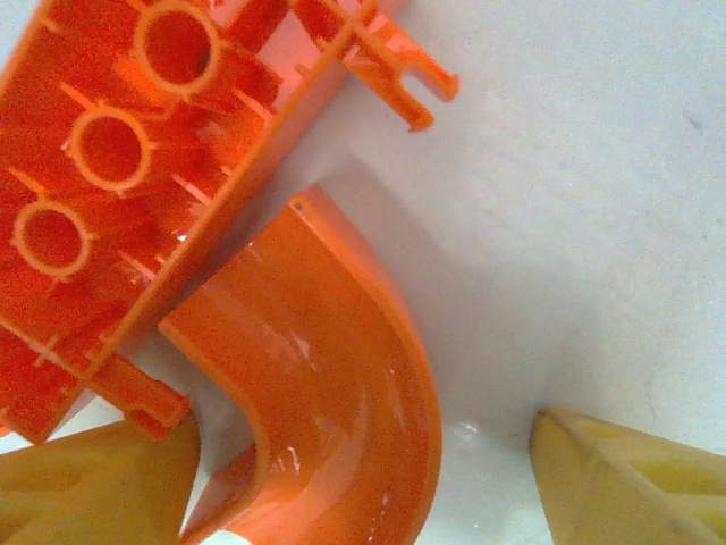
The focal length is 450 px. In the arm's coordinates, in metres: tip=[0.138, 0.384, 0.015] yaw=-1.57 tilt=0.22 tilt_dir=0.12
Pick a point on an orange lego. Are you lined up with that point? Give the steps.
Orange lego: at (301, 328)
Where the gripper would land: (367, 432)
Gap right in the picture ≈ -0.012 m
Gap up in the picture ≈ 0.026 m
Picture right, in the arm's axes = (cos(yaw), sin(yaw)) = (cos(-1.57), sin(-1.57)) = (0.001, -1.000)
Picture up, in the arm's axes = (-sin(yaw), cos(yaw)) = (1.000, 0.001)
Move = gap right · picture right + gap up · picture up = -0.012 · (0.001, -1.000) + 0.026 · (1.000, 0.001) = (0.026, 0.012) m
Target = tip + move = (0.138, 0.384) + (0.026, 0.012) = (0.164, 0.396) m
Length of the move = √(0.026² + 0.012²) = 0.029 m
Lined up (within 0.02 m)? 0.029 ≥ 0.02, so no
